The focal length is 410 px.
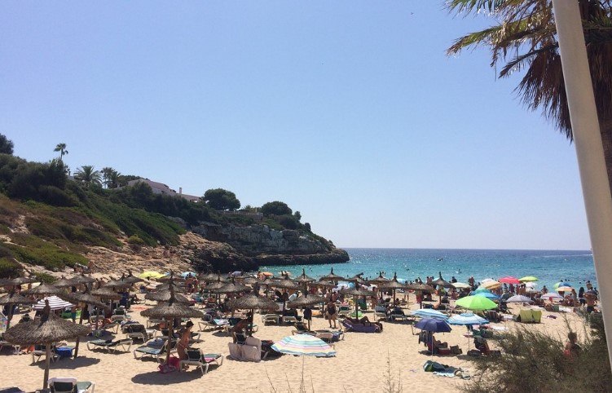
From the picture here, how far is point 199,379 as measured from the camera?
9.77 m

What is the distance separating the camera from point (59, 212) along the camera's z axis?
4522 centimetres

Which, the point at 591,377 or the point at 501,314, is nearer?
the point at 591,377

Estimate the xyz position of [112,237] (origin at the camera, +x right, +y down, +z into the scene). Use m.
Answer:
(-22.86, 4.87, 48.16)

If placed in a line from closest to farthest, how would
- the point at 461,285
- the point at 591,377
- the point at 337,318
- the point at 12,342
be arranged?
the point at 591,377
the point at 12,342
the point at 337,318
the point at 461,285

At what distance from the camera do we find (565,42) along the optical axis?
288cm

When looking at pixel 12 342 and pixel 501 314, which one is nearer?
pixel 12 342

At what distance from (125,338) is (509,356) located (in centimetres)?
1192

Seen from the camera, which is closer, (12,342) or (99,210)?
(12,342)

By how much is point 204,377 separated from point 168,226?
6240 centimetres

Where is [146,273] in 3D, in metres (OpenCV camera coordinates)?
(-11.13, 5.36, 28.34)

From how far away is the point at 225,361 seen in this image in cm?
1148

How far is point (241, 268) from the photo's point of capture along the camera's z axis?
7144cm

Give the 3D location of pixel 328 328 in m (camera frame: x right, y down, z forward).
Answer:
(0.93, 5.60, 17.20)

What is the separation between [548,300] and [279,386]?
25.1 meters

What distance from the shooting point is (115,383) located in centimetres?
926

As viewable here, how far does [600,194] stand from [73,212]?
53.5 metres

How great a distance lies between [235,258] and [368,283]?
1818 inches

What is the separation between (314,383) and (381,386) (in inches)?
61.7

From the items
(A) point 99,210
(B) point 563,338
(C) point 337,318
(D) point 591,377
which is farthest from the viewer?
(A) point 99,210

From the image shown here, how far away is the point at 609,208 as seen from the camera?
258 cm

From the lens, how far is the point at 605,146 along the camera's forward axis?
590 cm

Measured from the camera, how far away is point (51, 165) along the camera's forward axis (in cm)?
5103
